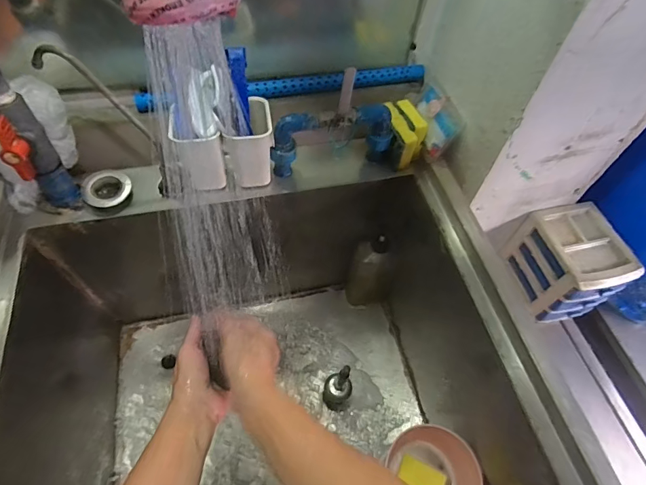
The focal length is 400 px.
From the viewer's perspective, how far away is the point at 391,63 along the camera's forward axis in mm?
711

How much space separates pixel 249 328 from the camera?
0.452 meters

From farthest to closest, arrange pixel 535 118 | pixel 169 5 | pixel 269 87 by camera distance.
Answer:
1. pixel 269 87
2. pixel 535 118
3. pixel 169 5

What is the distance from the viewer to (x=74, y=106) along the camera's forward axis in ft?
2.169

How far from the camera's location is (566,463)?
1.497ft

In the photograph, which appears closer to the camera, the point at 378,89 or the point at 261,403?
the point at 261,403

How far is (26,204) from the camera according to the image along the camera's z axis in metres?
0.616

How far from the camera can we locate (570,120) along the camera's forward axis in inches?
22.01

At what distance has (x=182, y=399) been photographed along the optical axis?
0.422 metres

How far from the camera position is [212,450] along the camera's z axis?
805 millimetres

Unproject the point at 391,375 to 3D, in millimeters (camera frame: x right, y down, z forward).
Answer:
(150, 294, 887)

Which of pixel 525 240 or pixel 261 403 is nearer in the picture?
pixel 261 403

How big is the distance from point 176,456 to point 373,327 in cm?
64.7

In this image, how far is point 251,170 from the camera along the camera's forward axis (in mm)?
624

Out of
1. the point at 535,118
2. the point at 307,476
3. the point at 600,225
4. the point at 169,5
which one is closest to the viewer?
the point at 169,5

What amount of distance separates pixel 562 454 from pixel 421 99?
0.556m

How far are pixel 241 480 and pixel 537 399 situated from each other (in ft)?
1.863

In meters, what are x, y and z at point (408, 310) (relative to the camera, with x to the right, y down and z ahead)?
(0.201, 0.159, 0.949)

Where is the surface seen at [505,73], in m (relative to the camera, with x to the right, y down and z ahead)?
(0.244, -0.227, 0.539)

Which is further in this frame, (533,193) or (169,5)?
(533,193)

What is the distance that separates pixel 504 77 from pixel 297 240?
1.987ft

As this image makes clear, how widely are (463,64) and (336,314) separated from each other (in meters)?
0.606

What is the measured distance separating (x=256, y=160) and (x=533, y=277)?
567mm
